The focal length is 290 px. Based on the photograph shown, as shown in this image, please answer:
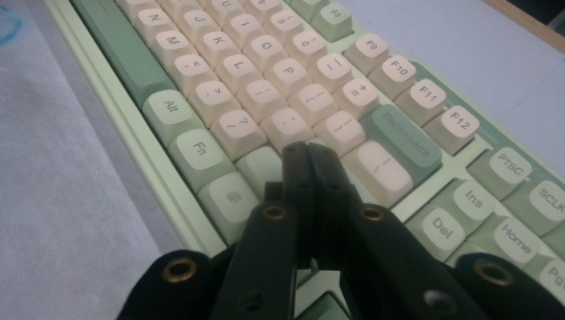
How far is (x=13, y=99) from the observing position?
0.449 feet

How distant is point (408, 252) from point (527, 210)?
0.093 metres

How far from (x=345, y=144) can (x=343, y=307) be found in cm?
6.1

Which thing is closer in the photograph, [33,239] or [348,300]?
[348,300]

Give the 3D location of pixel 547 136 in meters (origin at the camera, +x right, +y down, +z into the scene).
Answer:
(0.183, -0.016, 0.199)

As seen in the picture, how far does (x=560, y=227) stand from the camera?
0.379 feet

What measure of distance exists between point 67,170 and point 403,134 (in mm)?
145

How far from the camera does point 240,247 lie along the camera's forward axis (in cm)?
6.1

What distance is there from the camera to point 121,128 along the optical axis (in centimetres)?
11.9

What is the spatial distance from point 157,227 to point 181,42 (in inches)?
3.36

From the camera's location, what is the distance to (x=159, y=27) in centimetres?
13.9

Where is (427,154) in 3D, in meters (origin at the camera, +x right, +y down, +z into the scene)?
(0.061, -0.002, 0.120)

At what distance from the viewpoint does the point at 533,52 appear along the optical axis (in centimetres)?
25.6

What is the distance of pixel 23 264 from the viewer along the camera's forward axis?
4.07 inches

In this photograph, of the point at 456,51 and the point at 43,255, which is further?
the point at 456,51

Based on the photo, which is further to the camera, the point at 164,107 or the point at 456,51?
the point at 456,51

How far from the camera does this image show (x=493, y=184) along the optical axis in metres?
0.121
